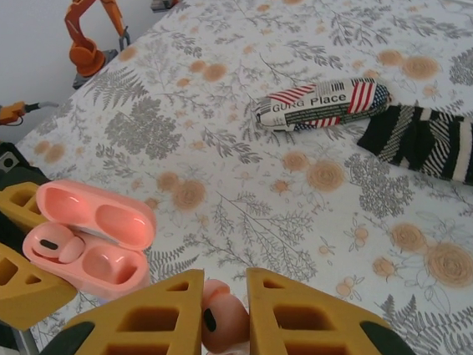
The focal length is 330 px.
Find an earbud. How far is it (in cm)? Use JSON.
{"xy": [54, 240], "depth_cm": 14.4}
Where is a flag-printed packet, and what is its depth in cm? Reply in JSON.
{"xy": [332, 103], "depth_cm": 39.4}
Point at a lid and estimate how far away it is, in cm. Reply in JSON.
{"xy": [119, 218], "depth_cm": 14.6}
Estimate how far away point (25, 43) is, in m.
0.61
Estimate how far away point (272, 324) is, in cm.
6.3
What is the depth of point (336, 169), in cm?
38.7
